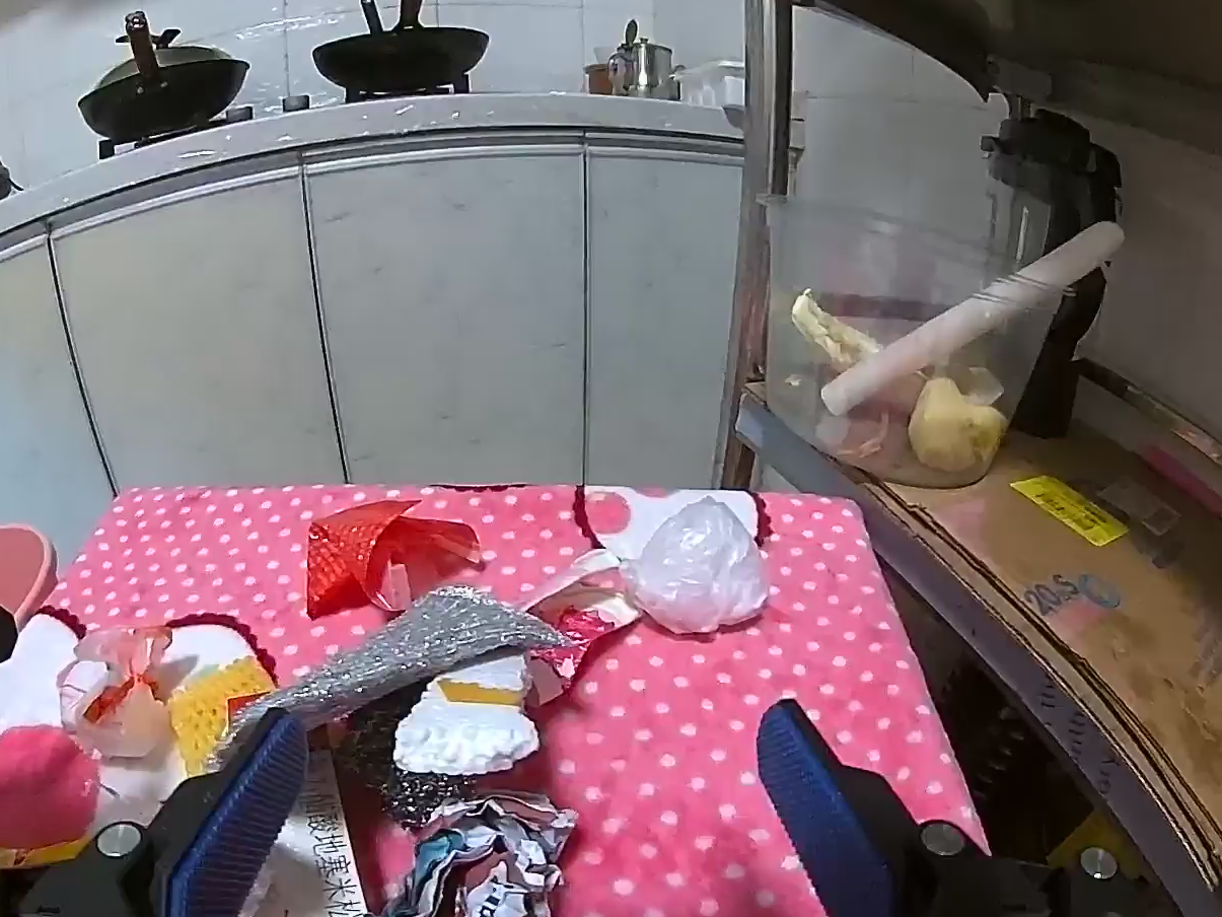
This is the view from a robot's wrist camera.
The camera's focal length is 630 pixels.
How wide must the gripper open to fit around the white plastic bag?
Something like 2.4 inches.
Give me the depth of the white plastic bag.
Estimated at 11.0 inches.
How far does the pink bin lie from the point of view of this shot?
15.3 inches from the camera.
